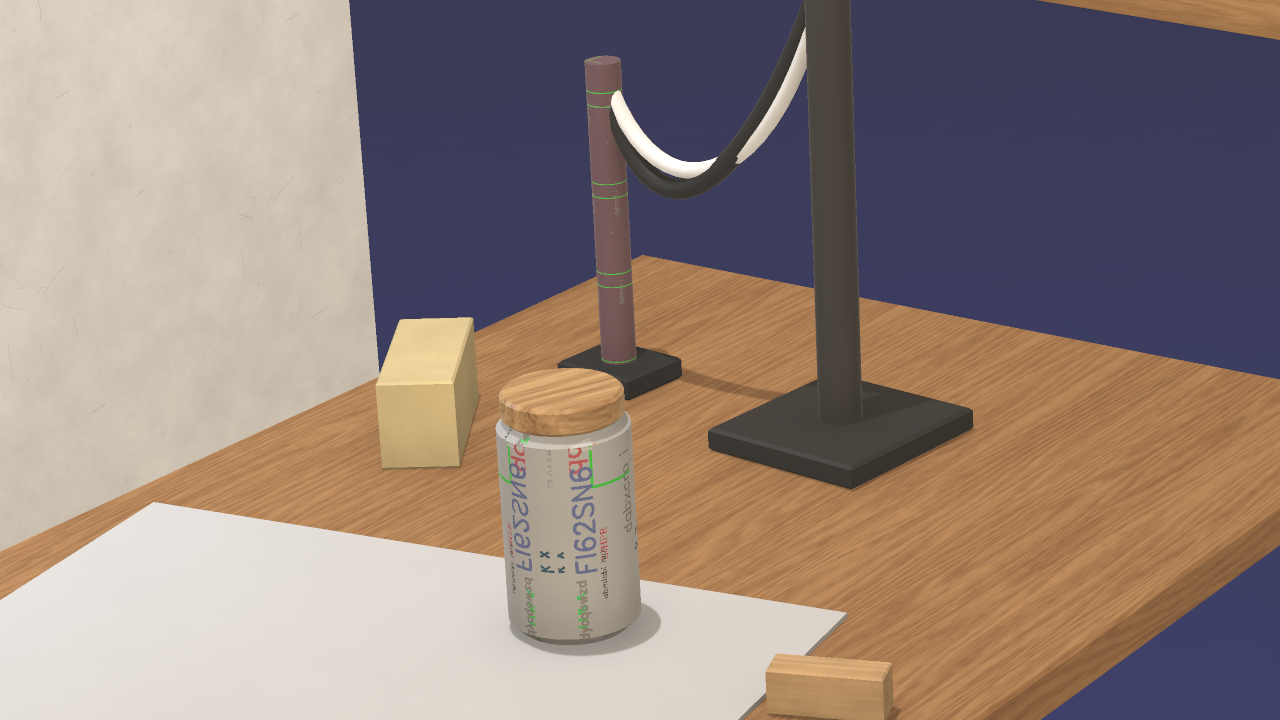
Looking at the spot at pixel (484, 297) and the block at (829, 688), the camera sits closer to the block at (829, 688).
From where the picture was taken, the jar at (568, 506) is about 1.77 meters away.
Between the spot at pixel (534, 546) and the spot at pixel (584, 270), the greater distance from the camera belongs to the spot at pixel (584, 270).
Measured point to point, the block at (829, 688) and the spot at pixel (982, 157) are 3.19 meters apart.
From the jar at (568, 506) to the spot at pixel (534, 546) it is 0.03 meters.
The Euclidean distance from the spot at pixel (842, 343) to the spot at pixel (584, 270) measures 2.44 meters.
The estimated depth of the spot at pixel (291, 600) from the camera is 1.88 meters.
